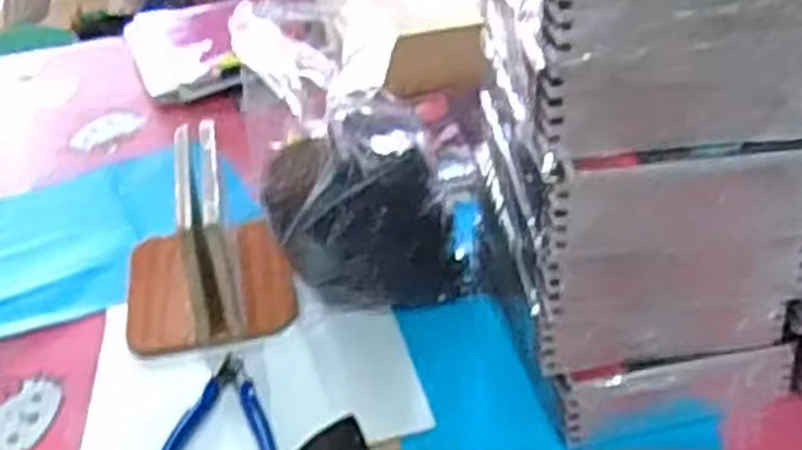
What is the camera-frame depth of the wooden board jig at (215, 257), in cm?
78.4
